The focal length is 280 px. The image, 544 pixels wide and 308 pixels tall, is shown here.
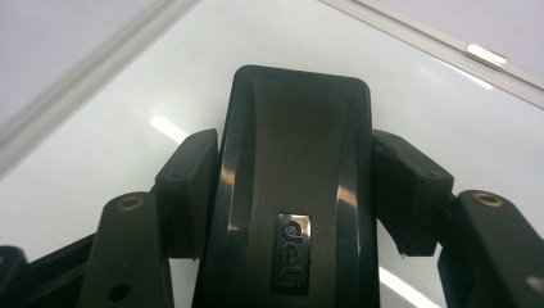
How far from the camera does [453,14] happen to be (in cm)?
17.2

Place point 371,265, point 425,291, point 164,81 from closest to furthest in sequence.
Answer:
point 371,265 → point 425,291 → point 164,81

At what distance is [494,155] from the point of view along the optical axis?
12.5 centimetres

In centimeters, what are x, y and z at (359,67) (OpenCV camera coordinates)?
(4.4, -4.3, 13.8)

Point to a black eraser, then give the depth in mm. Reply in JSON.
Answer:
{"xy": [294, 167], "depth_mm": 79}

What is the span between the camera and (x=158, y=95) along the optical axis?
12.8cm

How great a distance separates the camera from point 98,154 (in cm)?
11.8

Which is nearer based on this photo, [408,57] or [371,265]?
[371,265]

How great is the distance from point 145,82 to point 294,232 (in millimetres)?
103

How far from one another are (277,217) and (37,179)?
4.15 inches

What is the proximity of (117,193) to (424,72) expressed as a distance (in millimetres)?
152

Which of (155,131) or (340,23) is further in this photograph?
(340,23)

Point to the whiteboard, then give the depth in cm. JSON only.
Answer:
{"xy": [127, 148], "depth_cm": 11.8}

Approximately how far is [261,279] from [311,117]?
4.7cm

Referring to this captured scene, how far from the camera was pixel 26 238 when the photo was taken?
105mm

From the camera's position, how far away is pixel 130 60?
0.448 ft

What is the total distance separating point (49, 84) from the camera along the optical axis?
13.8 centimetres

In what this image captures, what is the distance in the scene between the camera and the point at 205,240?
0.243 ft

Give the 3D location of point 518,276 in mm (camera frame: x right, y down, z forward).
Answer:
(41, 20, 46)
